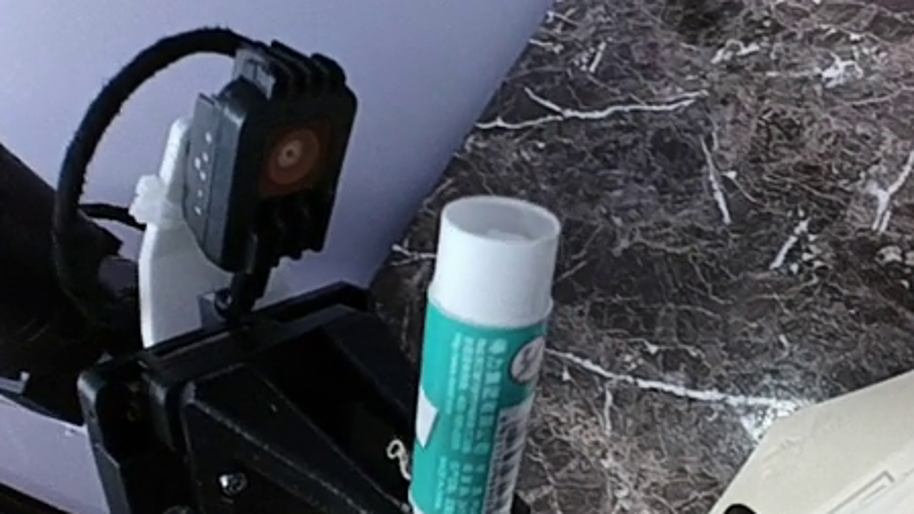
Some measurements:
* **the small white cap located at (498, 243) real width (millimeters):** 21
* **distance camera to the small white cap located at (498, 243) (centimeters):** 12
